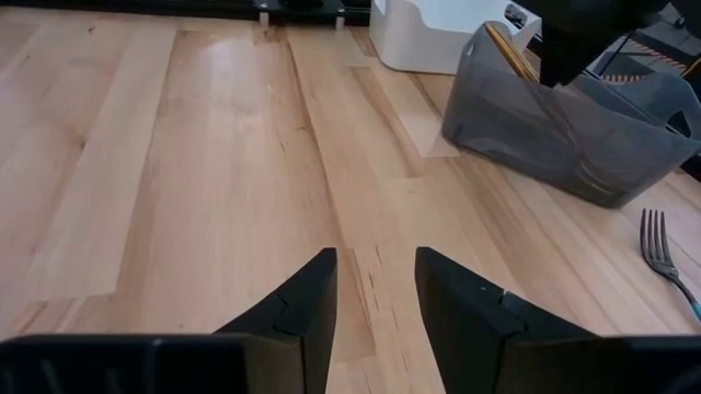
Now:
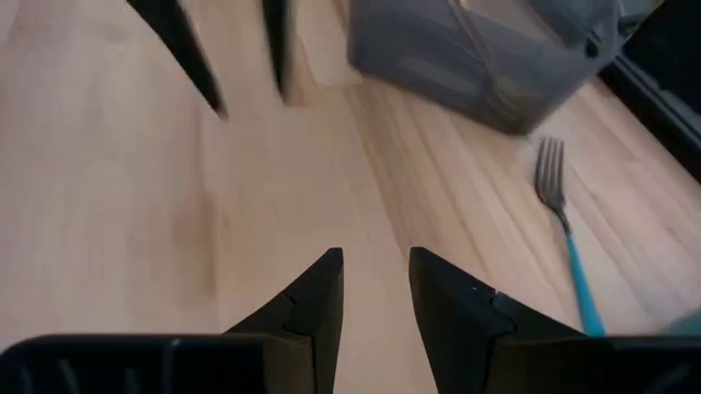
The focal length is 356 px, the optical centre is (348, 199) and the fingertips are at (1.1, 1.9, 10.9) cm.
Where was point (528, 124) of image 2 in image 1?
[625, 198]
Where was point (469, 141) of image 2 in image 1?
[568, 211]
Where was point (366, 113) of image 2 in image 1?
[468, 180]
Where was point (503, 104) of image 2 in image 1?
[596, 180]
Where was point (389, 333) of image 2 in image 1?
out of view
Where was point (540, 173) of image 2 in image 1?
[645, 241]
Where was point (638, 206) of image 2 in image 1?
out of view
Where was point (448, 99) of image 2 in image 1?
[543, 172]
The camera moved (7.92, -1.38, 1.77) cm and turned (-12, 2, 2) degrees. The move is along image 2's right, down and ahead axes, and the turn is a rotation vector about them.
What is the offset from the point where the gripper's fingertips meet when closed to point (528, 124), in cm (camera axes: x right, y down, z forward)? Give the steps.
In image 1: (625, 198)
Lens distortion: small
With the camera's turn undone = (625, 198) rotated by (12, -2, -2) degrees = (611, 114)
Disparity in x = 611 − 528 = 83 px
Pixels from centre = 611 − 348 = 263 px
Depth = (focal length × move right − pixels from centre × move ahead) ÷ disparity = (356 × 7.92 − 263 × 1.77) ÷ 83 = (2819.52 − 465.51) ÷ 83 = 2354.01 ÷ 83 = 28.4 cm
Right of the camera ≈ 14.6 cm
Down from the camera ≈ -6.0 cm
From the fingertips = (right, down, depth) − fingertips = (14.6, -6.0, 28.4) − (1.1, 1.9, 10.9) = (13.5, -7.9, 17.5) cm
Would the fingertips close on that exact spot? no
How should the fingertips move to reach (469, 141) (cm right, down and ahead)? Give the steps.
In image 1: (568, 211)
Lens distortion: small
With the camera's turn undone = (568, 211) rotated by (12, -2, -2) degrees = (554, 129)
Disparity in x = 554 − 469 = 85 px
Pixels from centre = 554 − 348 = 206 px
Depth = (focal length × move right − pixels from centre × move ahead) ÷ disparity = (356 × 7.92 − 206 × 1.77) ÷ 85 = (2819.52 − 364.62) ÷ 85 = 2454.9 ÷ 85 = 28.9 cm
Right of the camera = (x − centre x) × depth ÷ focal length = (469 − 348) × 28.9 ÷ 356 = 9.8 cm
Down from the camera = (y − centre y) × depth ÷ focal length = (141 − 199) × 28.9 ÷ 356 = -4.7 cm
From the fingertips = (right, down, depth) − fingertips = (9.8, -4.7, 28.9) − (1.1, 1.9, 10.9) = (8.7, -6.6, 18.0) cm
Would the fingertips close on that exact spot? no
